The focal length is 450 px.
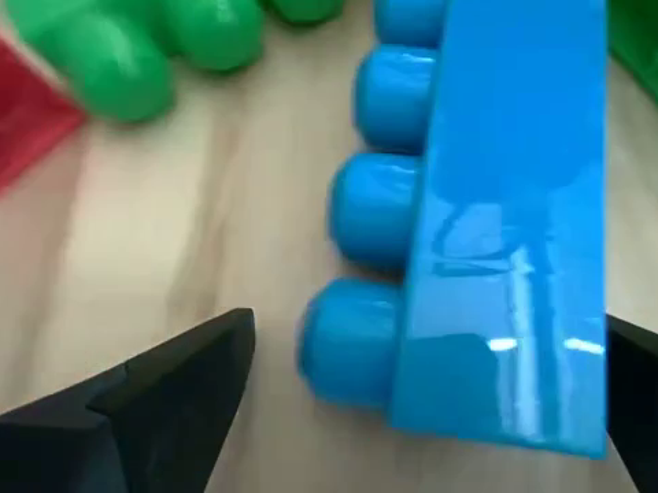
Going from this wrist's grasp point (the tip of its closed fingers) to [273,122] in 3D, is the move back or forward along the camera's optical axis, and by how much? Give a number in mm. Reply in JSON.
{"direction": "forward", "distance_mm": 36}

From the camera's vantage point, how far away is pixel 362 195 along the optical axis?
97 millimetres

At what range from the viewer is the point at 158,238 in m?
0.136

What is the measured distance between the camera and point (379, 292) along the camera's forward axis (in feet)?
0.301

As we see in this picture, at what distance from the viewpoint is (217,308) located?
0.126 metres

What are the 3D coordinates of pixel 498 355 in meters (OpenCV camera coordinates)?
(0.029, 0.019, 0.074)

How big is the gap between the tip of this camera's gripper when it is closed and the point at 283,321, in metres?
0.036

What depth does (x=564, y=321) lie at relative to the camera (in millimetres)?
74

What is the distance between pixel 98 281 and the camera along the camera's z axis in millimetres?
135

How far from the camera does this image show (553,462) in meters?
0.099

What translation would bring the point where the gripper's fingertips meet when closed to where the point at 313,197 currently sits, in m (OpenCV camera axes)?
(-0.026, -0.033, 0.025)

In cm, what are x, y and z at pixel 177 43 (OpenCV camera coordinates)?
(-4.6, -6.2, 14.1)

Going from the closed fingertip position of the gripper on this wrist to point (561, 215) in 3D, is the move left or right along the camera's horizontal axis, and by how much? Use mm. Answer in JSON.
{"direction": "right", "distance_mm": 23}

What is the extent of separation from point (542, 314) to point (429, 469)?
5.2 centimetres

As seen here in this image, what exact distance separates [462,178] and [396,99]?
0.028 meters

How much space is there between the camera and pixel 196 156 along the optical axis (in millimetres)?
143

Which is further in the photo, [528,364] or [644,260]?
[644,260]

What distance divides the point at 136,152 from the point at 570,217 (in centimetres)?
12.8

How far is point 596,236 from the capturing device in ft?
0.256

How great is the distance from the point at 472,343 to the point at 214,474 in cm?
7.5

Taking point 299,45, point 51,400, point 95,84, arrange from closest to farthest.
point 51,400
point 95,84
point 299,45

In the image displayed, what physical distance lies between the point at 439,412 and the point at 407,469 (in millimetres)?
40

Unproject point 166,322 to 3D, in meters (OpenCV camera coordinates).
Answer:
(-0.044, 0.021, 0.127)

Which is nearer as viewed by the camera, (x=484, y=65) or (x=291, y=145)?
(x=484, y=65)

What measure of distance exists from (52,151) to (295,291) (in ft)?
0.312

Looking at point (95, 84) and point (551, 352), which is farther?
point (95, 84)

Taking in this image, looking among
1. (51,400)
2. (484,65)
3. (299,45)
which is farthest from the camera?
(299,45)
